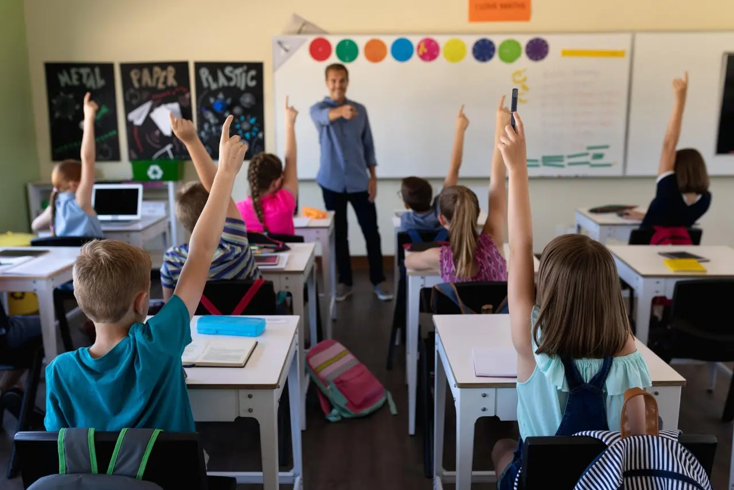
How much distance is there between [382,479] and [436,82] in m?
3.86

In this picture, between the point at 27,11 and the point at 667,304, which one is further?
the point at 27,11

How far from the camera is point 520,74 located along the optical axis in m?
5.37

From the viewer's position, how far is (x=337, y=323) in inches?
164

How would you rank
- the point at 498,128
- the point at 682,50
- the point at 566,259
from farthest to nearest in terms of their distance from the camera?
the point at 682,50
the point at 498,128
the point at 566,259

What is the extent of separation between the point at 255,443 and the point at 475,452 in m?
0.92

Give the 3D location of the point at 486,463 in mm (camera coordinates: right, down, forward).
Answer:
(477, 870, 2463)

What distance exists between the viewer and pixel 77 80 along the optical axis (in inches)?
217

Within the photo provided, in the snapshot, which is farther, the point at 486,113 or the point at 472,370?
the point at 486,113

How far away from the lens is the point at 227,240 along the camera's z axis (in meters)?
2.38

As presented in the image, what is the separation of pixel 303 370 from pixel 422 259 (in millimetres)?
776

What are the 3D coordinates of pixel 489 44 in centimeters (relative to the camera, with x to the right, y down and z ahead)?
(106, -173, 533)

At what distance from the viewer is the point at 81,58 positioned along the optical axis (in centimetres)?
547

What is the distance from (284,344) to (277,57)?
13.3 ft

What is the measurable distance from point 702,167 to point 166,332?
10.3 ft

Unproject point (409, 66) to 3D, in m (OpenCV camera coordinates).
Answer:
(0.37, -1.55, 5.37)

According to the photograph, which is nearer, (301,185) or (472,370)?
(472,370)

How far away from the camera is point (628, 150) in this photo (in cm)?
550

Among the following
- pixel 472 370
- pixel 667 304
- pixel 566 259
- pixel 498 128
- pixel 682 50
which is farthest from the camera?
pixel 682 50

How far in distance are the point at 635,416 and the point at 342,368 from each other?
1.77 m

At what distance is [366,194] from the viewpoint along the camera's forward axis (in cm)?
478

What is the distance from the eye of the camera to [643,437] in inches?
44.0

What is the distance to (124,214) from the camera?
4402 mm
